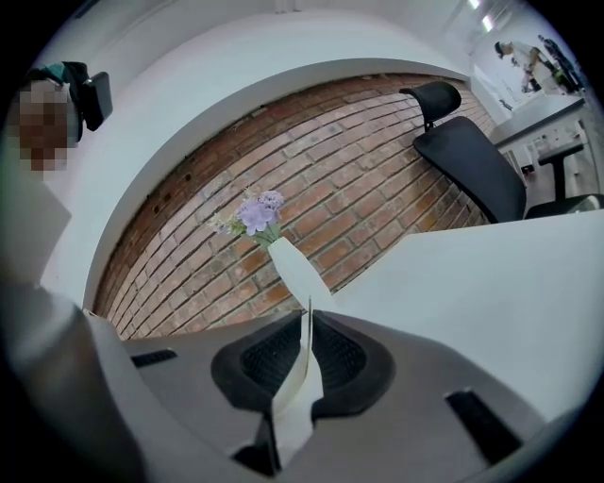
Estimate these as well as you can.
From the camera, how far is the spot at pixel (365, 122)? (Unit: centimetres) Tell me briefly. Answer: From the viewpoint of this photo, the spot at pixel (365, 122) is 44.5 centimetres away.
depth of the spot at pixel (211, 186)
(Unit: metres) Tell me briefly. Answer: The camera is separated from the spot at pixel (211, 186) by 0.427 metres.
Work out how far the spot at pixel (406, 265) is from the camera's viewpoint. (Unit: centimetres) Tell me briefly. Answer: The distance between the lens and the spot at pixel (406, 265) is 28.5 centimetres.
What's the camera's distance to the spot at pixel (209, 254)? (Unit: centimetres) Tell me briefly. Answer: The camera is separated from the spot at pixel (209, 254) by 41.7 centimetres.
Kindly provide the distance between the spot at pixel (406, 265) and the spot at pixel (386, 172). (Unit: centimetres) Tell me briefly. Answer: From the spot at pixel (406, 265) to the spot at pixel (386, 172) it is 34.1 centimetres.
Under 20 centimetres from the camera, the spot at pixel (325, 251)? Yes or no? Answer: no
